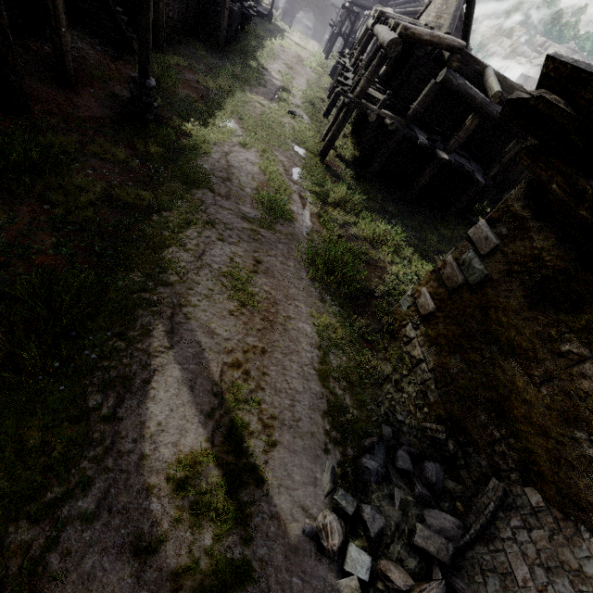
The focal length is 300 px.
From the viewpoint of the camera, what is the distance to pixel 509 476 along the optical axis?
436 cm

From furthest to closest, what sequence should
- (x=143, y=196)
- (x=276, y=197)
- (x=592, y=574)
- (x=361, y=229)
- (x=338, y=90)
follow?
(x=338, y=90)
(x=361, y=229)
(x=276, y=197)
(x=143, y=196)
(x=592, y=574)

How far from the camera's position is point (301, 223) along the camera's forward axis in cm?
888

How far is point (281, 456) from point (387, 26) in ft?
57.7

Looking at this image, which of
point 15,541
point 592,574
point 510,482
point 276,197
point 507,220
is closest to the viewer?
point 15,541

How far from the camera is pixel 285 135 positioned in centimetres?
1338

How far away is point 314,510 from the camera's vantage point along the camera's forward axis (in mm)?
3787

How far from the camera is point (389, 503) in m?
4.10

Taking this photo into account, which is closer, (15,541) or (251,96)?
(15,541)

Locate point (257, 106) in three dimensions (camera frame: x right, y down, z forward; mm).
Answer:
(-1960, -9477, 14758)

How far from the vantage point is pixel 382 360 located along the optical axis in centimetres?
645

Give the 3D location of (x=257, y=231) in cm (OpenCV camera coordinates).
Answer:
(-103, -171, 777)

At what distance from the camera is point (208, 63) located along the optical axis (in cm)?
1648

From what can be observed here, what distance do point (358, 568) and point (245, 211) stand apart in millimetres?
7554

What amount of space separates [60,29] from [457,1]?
15.2m

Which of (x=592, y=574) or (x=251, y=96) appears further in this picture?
(x=251, y=96)

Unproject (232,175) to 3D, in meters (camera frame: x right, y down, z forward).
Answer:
(-2.01, -3.77, 9.23)

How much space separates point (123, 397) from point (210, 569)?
2171 millimetres

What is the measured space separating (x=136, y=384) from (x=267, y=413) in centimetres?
186

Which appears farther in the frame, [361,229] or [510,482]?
[361,229]

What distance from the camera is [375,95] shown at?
555 inches

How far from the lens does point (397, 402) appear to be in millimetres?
5809

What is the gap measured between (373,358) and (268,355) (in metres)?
2.51
